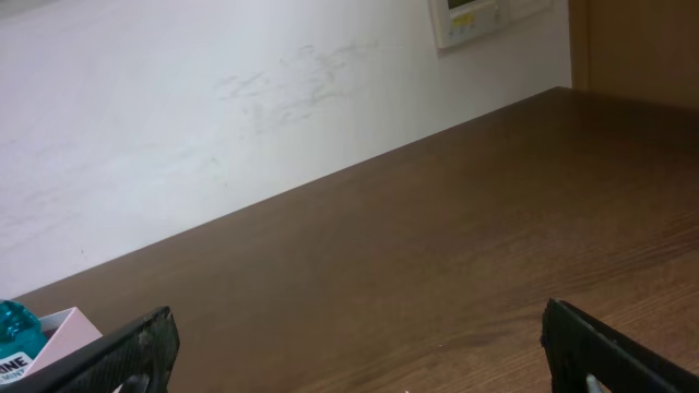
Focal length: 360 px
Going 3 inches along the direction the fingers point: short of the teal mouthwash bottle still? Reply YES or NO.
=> YES.
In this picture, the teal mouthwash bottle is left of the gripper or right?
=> Left.
